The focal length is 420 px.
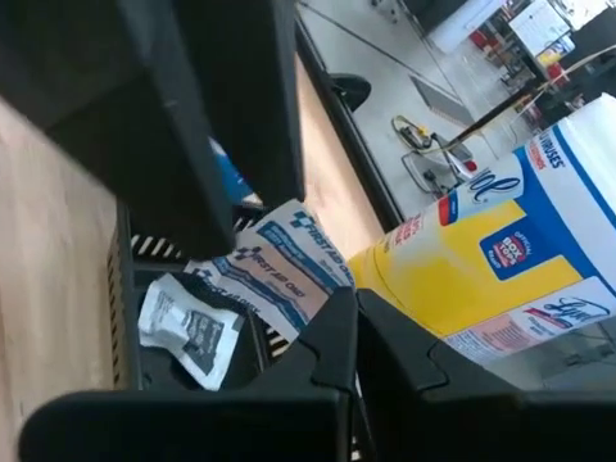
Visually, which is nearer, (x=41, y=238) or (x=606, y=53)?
(x=41, y=238)

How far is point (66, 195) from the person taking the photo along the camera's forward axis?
218 millimetres

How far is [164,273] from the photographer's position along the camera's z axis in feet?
0.746

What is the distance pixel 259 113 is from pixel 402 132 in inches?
136.32

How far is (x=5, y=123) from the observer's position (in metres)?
0.217

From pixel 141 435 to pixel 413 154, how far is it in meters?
3.402

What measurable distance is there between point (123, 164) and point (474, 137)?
159.28 inches

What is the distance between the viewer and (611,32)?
302.7 centimetres

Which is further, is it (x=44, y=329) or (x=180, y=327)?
(x=180, y=327)

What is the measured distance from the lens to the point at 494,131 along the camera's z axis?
3746 millimetres

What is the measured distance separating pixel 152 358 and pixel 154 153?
0.161 meters

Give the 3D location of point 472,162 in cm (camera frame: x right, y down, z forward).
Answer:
(142.6, -59.2, 356.6)

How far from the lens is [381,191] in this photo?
43.5 centimetres

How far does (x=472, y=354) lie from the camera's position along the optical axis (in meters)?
0.244

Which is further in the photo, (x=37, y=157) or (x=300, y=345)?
(x=37, y=157)

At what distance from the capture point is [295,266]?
0.114m

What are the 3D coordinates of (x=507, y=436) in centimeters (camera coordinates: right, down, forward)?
(1.8, 1.8, 3.7)
